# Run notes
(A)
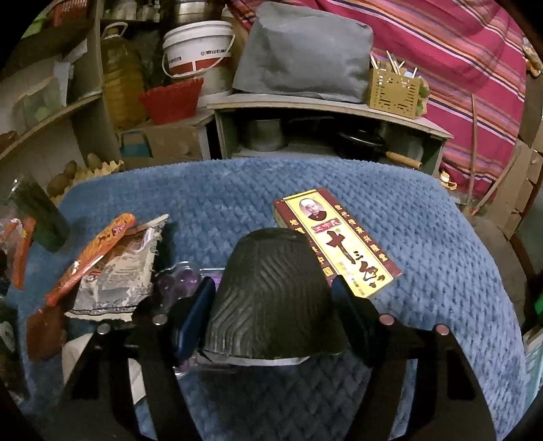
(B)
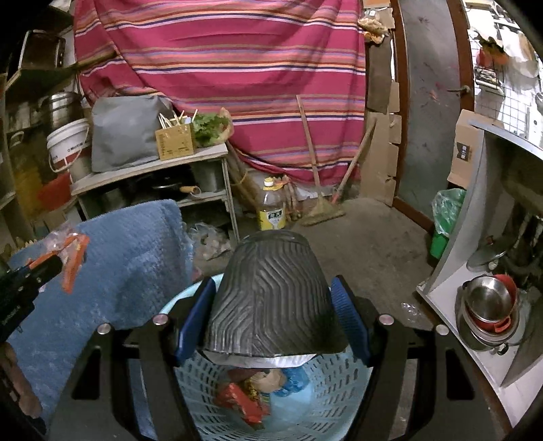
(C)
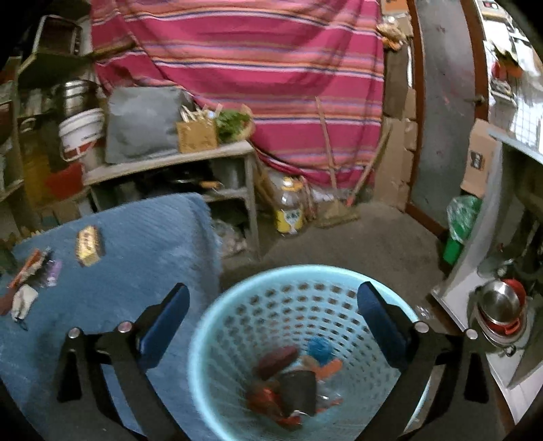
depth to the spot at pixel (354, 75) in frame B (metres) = 1.052
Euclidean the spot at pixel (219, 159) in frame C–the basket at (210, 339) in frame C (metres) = 0.787
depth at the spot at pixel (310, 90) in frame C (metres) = 1.058
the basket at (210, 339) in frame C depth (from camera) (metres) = 0.184
